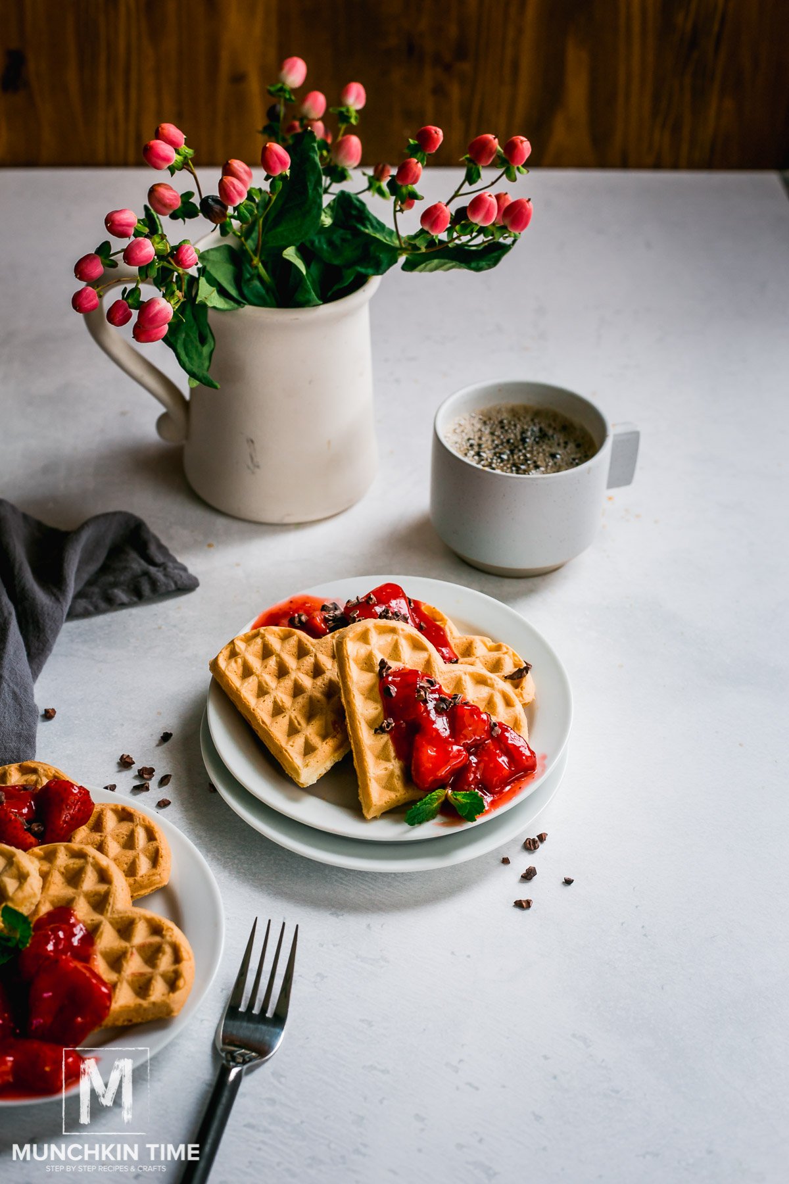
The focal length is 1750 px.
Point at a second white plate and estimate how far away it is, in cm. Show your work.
Pixel: (342, 778)
Opposite edges: (246, 789), (555, 654)
Span in pixels = sqrt((555 - 246)^2 + (789 - 654)^2) = 337 px
Real span: about 15.4 cm
Distance = focal length * real span / span in pixels = 1750 * 15.4 / 337 = 80.0 cm
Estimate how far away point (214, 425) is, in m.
0.936
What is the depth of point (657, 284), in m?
1.217
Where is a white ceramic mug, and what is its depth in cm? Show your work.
Pixel: (530, 500)
Opposite edges: (435, 528), (636, 431)
Span in pixels = sqrt((636 - 435)^2 + (528 - 431)^2) = 223 px
Real span: about 11.6 cm
Distance = focal length * real span / span in pixels = 1750 * 11.6 / 223 = 91.0 cm
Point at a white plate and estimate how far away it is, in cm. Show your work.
Pixel: (363, 850)
Opposite edges: (225, 800), (523, 833)
Span in pixels = sqrt((523 - 225)^2 + (833 - 800)^2) = 300 px
Real span: about 13.1 cm
Distance = focal length * real span / span in pixels = 1750 * 13.1 / 300 = 76.4 cm
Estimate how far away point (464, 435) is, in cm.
93.8
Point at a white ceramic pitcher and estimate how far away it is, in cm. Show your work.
Pixel: (272, 408)
Opposite edges: (90, 333), (374, 432)
Span in pixels = sqrt((374 - 90)^2 + (432 - 333)^2) = 301 px
Real span: about 16.0 cm
Distance = focal length * real span / span in pixels = 1750 * 16.0 / 301 = 93.0 cm
